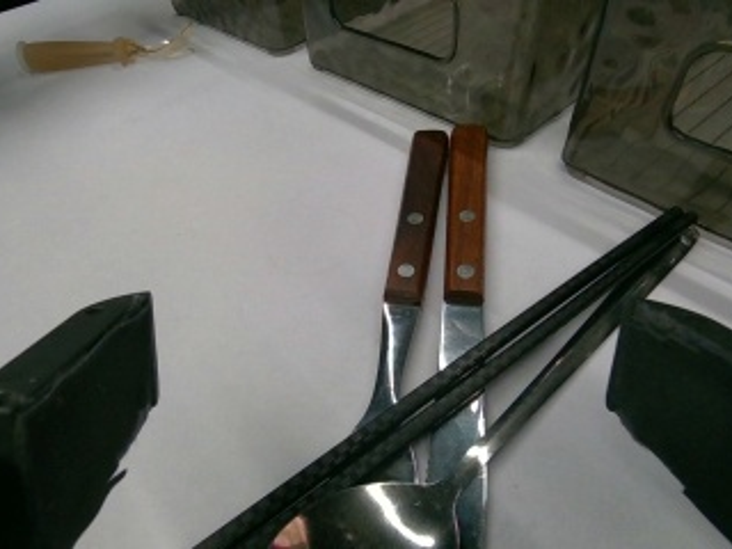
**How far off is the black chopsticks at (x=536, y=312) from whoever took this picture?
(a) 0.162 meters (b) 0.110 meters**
(a) 0.162 meters

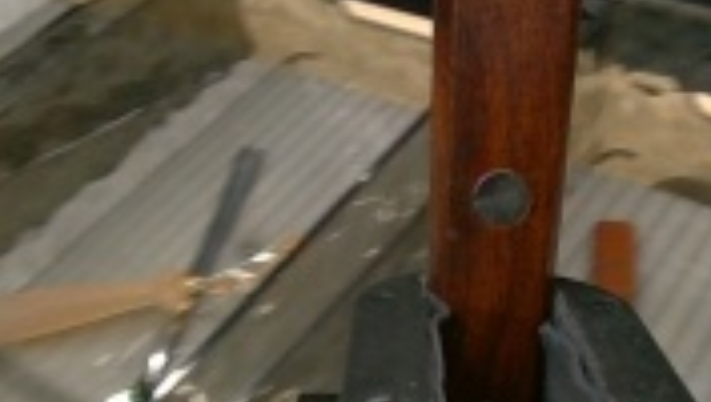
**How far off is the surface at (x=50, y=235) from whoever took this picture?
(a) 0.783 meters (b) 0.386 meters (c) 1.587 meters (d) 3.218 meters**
(b) 0.386 meters

